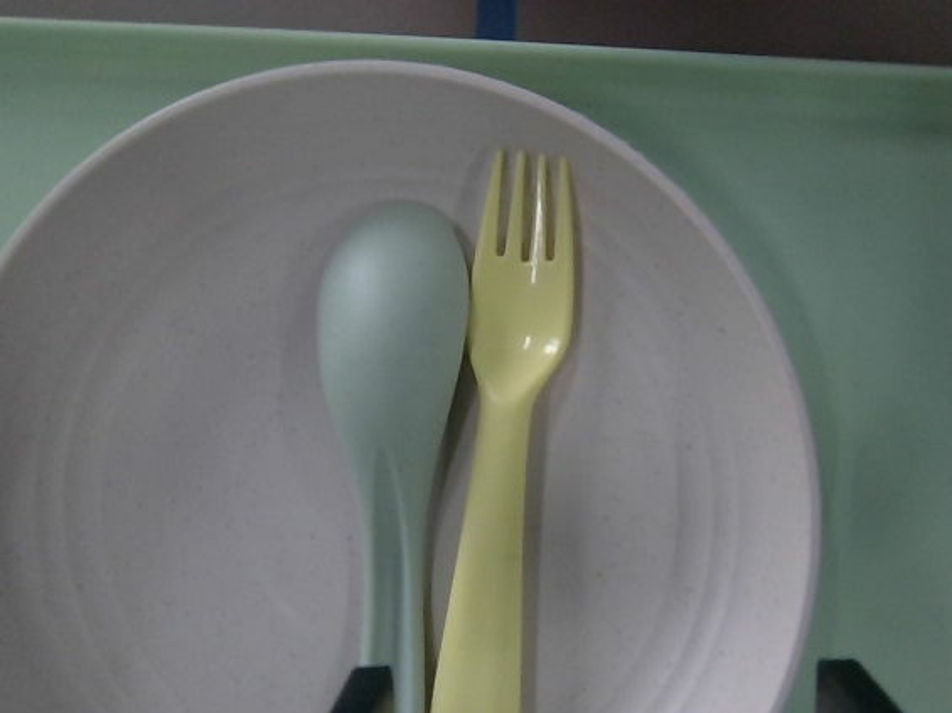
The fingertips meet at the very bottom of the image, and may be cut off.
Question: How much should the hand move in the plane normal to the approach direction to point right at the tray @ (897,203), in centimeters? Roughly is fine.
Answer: Go 8 centimeters to the right and 11 centimeters up.

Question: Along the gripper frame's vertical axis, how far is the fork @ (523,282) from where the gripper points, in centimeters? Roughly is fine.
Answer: Move the gripper 8 centimeters up.

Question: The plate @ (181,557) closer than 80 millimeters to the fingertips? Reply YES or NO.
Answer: NO

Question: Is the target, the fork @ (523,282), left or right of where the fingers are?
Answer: Confirmed: left.

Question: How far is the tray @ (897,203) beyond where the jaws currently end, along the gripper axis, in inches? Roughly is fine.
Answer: About 2 inches along the axis.

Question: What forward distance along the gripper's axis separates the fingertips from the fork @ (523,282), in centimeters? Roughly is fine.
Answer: It's 4 centimeters.

